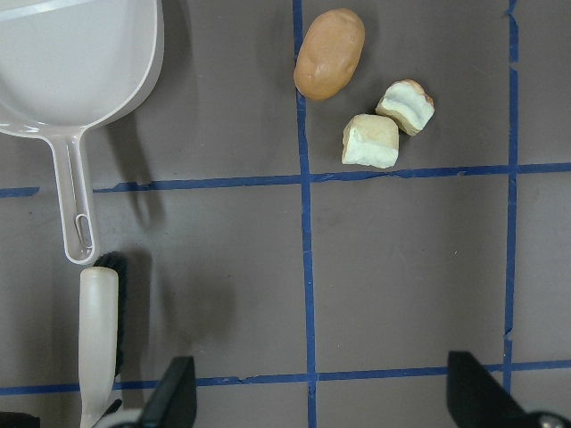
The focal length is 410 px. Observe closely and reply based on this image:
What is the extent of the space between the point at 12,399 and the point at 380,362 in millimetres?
446

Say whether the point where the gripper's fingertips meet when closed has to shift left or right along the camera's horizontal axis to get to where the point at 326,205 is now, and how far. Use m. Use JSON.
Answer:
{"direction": "right", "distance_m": 0.032}

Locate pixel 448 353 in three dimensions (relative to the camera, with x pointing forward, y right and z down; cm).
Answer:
(49.5, 19.2, 16.7)

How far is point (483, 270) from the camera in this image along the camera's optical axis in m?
0.483

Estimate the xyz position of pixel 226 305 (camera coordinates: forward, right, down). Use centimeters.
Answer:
(48.6, -7.2, 10.7)

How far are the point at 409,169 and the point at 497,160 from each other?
100 mm

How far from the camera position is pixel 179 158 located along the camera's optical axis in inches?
18.32

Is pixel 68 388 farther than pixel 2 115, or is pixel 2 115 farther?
pixel 68 388

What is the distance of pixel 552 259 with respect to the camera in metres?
0.483

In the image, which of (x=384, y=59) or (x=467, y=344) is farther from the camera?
(x=467, y=344)

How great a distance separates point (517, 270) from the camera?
0.484m

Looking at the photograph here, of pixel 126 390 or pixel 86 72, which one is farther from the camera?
pixel 126 390

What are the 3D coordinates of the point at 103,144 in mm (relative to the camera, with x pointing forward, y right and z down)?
(464, -205, -78)

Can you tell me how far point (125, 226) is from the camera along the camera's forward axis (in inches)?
18.68

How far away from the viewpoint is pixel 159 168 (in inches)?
18.38

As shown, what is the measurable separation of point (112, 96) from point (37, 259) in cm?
20.7

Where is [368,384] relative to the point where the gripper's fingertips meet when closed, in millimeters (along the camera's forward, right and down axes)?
(339, 85, 148)

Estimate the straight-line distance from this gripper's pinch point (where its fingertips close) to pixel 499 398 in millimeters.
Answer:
66

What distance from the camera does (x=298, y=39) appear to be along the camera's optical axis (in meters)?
0.449

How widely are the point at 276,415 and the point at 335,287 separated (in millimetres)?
173

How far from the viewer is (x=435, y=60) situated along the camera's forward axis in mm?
454

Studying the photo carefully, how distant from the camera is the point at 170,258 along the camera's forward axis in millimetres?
479

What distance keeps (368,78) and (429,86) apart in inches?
2.67

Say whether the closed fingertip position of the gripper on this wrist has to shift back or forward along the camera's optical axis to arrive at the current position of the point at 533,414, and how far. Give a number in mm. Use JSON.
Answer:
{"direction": "back", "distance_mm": 56}

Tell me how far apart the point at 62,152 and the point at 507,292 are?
50.5cm
